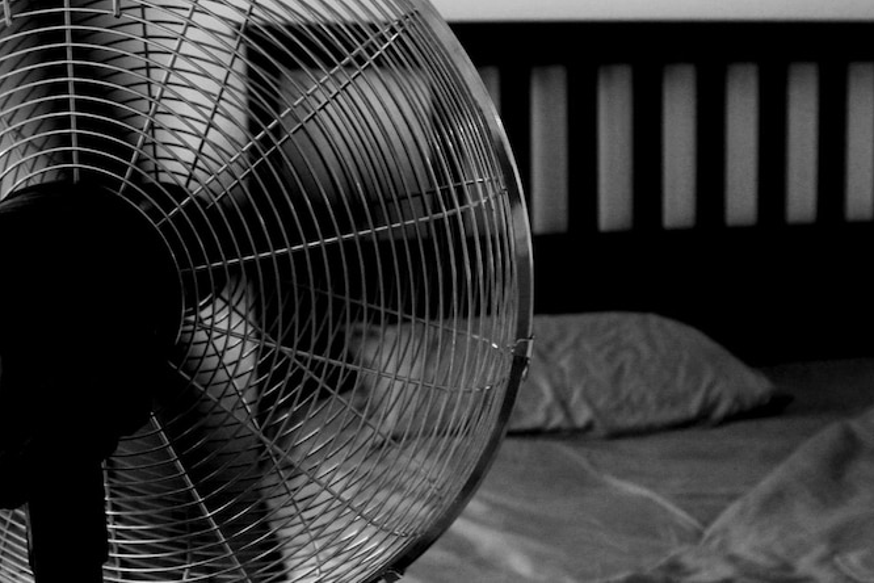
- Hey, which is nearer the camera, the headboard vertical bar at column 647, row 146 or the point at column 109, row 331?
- the point at column 109, row 331
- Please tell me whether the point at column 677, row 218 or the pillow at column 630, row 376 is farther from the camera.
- the point at column 677, row 218
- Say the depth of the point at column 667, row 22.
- around 2.91 m
